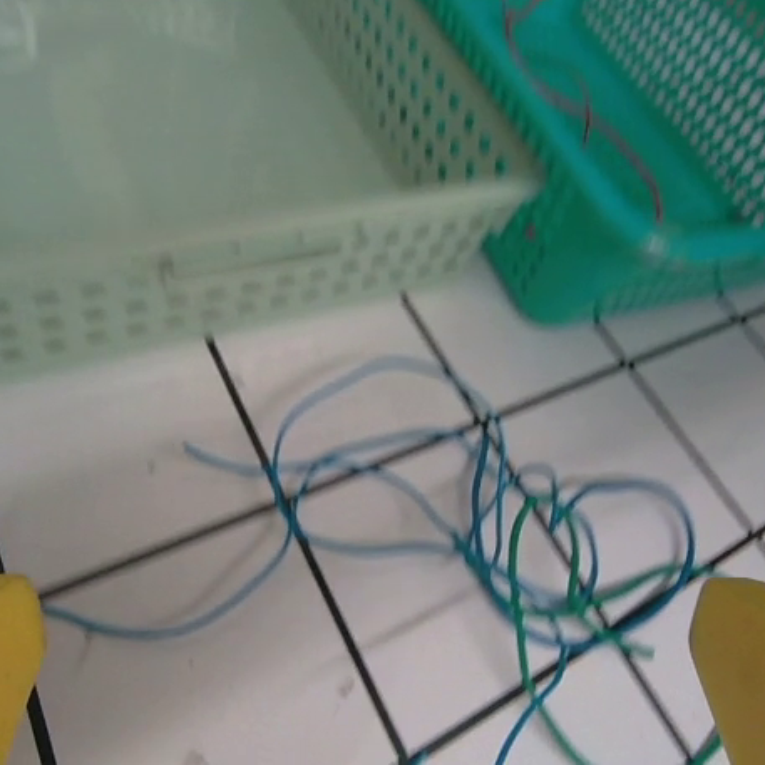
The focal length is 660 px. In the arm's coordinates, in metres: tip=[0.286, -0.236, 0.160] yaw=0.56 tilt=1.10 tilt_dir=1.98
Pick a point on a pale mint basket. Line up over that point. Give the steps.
Pale mint basket: pixel (118, 158)
Going straight down, the gripper lands at: (236, 731)
Offset right in the image: about -0.087 m
Offset up in the image: about 0.248 m
Image right, in the arm's axes = (cos(yaw), sin(yaw)) = (cos(0.56), sin(0.56)) = (0.847, 0.531)
Image up, in the arm's axes = (-sin(yaw), cos(yaw)) = (-0.531, 0.847)
Move = offset right * image right + offset up * image up = -0.087 * (0.847, 0.531) + 0.248 * (-0.531, 0.847) = (-0.205, 0.164) m
New position = tip + move = (0.286, -0.236) + (-0.205, 0.164) = (0.081, -0.072) m
Distance to move = sqrt((-0.205)^2 + 0.164^2) = 0.263 m
Already lined up (within 0.02 m)? 0.263 >= 0.02, so no
